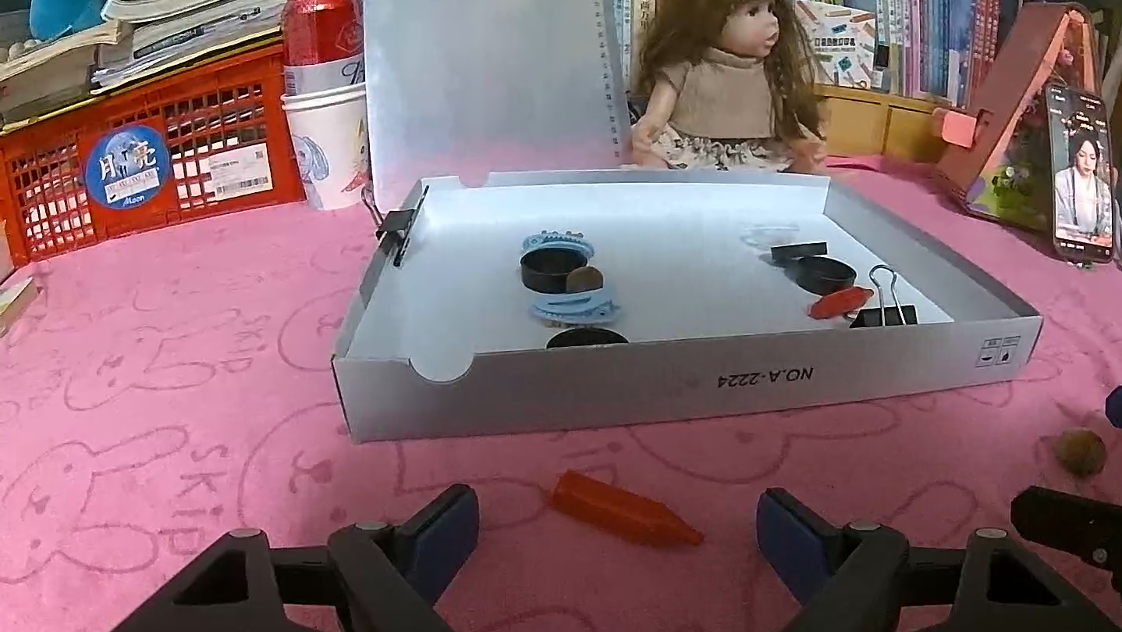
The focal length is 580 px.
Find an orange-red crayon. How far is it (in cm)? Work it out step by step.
Location: (644, 520)
Edge pixels: (554, 488), (701, 541)
Size in the image = √((701 - 554)² + (541 - 488)²) = 156 px
True size ≈ 4.6 cm
Distance = focal length × true size / size in the image = 580 × 4.6 / 156 = 17.1 cm
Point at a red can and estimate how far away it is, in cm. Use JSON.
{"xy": [322, 19], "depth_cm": 33.5}
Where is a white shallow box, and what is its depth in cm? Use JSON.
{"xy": [722, 362], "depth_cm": 19.7}
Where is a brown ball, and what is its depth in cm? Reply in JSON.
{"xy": [1081, 450], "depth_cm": 18.4}
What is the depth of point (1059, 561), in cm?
14.9
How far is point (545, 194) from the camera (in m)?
0.38
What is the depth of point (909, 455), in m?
0.20
